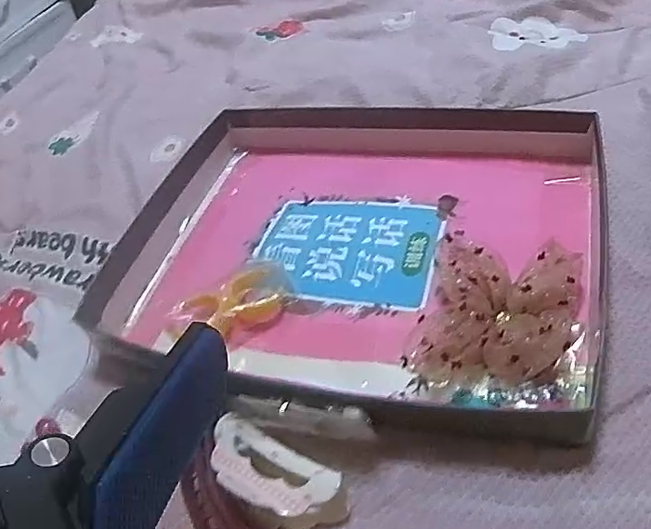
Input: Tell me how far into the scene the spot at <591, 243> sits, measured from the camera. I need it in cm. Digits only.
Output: 32.4
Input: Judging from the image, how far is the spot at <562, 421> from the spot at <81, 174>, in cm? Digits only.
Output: 47.3
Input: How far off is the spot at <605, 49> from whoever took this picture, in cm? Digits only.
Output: 45.6
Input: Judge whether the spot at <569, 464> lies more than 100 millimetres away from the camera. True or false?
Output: true
